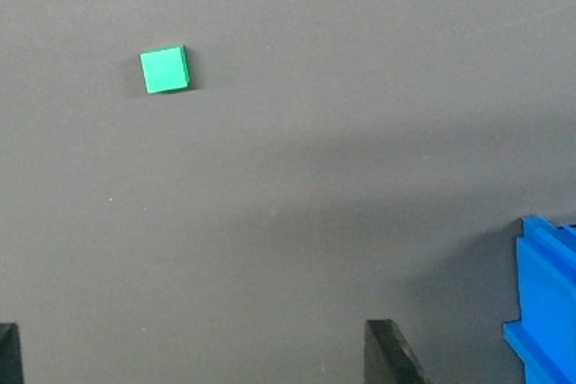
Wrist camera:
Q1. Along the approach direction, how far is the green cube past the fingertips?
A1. 359 millimeters

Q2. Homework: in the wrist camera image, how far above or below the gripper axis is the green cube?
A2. up by 96 millimeters

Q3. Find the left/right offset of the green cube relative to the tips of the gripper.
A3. left by 49 millimeters

